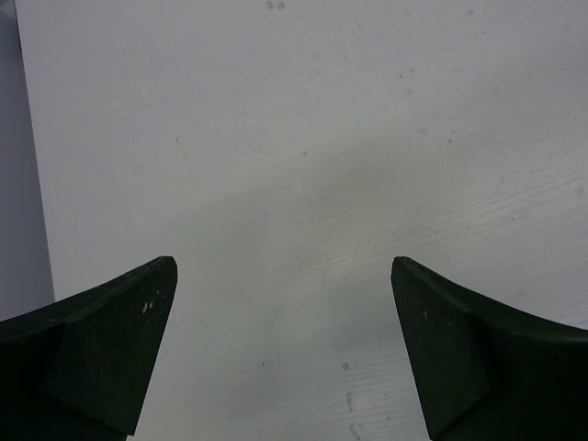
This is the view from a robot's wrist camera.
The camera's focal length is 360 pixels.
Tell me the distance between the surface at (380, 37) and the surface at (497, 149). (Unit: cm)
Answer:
Somewhere around 12 centimetres.
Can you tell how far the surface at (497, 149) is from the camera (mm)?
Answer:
It's roughly 223 millimetres from the lens.
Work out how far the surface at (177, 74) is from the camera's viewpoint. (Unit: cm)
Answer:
It's roughly 33 centimetres from the lens.
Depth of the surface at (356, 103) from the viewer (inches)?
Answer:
Somewhere near 10 inches.
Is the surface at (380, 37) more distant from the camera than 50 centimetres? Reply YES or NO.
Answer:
NO
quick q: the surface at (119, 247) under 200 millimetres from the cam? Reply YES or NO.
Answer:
NO
